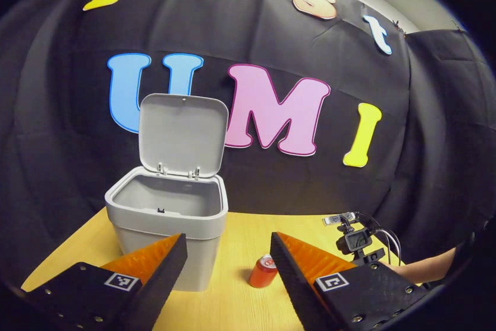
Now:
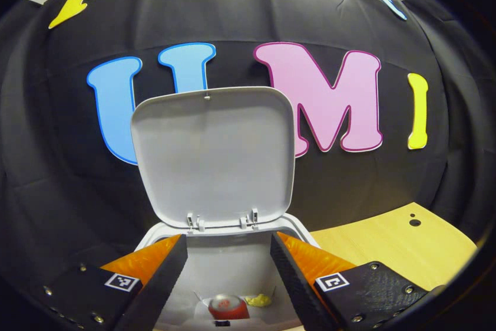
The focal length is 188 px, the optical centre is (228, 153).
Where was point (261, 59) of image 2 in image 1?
[232, 75]
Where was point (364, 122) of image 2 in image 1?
[301, 133]
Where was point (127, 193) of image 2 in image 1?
[115, 154]
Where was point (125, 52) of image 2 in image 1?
[140, 49]
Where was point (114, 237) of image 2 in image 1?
[91, 192]
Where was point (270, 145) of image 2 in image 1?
[212, 132]
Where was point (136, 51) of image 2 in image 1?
[149, 50]
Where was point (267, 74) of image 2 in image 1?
[234, 86]
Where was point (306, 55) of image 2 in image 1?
[265, 77]
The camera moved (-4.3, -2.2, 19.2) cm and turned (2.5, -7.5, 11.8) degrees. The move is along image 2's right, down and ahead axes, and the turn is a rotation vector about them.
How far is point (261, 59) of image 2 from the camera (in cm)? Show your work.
Same point in image 1: (232, 75)
Lens distortion: too large to triangulate
Depth by eye ≈ 38.3 cm
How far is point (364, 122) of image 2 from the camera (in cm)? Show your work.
Same point in image 1: (301, 133)
Lens distortion: too large to triangulate
Depth by eye ≈ 39.9 cm
